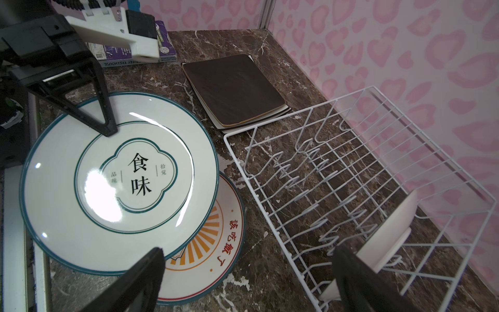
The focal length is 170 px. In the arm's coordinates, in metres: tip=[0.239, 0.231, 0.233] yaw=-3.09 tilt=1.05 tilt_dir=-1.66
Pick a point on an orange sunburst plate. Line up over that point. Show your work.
Orange sunburst plate: pixel (216, 243)
Going straight down, the gripper lands at: (215, 268)
Gap right in the picture ≈ 0.000 m
Gap up in the picture ≈ 0.033 m
Picture right, in the arm's axes = (cos(yaw), sin(yaw)) = (cos(-3.09), sin(-3.09)) = (-0.999, -0.052)
Picture up, in the arm's axes = (-sin(yaw), cos(yaw)) = (0.052, -0.999)
Move = gap right × picture right + gap up × picture up = 0.000 × (-0.999, -0.052) + 0.033 × (0.052, -0.999) = (0.002, -0.033) m
Goal = tip + move = (0.239, 0.231) + (0.002, -0.033) = (0.241, 0.198) m
Distance to move = √(0.002² + (-0.033)²) = 0.033 m
Lined up before moving (within 0.02 m)? 0.033 ≥ 0.02, so no
